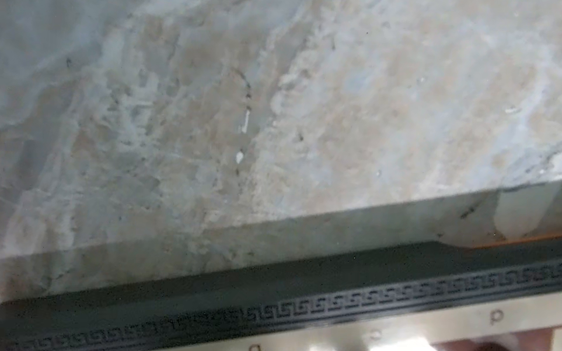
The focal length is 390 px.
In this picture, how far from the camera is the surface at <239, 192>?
0.104 meters
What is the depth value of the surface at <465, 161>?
0.108 meters
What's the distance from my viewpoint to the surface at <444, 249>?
0.103 meters
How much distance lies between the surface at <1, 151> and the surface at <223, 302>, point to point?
0.065 meters
